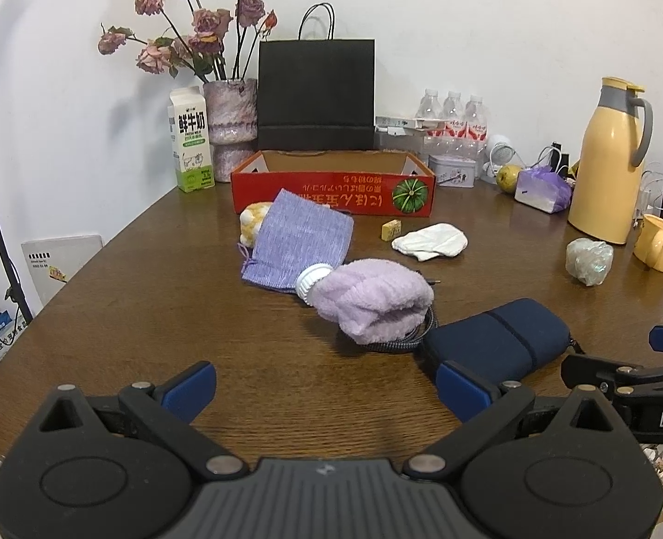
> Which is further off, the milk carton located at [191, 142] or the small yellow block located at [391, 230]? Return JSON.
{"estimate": "milk carton"}
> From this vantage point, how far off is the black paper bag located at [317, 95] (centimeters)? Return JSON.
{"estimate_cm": 67.4}
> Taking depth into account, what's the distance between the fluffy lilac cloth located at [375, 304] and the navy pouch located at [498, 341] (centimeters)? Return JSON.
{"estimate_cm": 10.2}
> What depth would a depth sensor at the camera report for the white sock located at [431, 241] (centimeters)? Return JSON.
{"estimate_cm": 43.0}
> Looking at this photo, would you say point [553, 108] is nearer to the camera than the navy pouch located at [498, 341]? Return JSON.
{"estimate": false}
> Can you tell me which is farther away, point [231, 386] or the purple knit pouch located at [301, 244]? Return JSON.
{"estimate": "purple knit pouch located at [301, 244]"}
